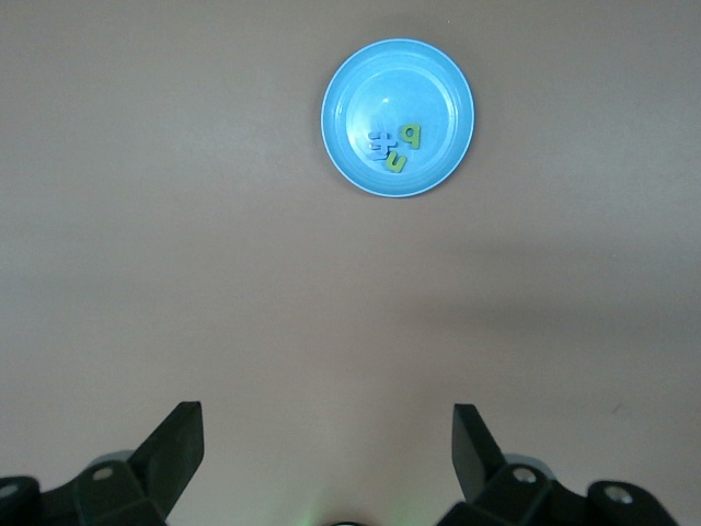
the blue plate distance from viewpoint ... 0.568m
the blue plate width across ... 0.199m
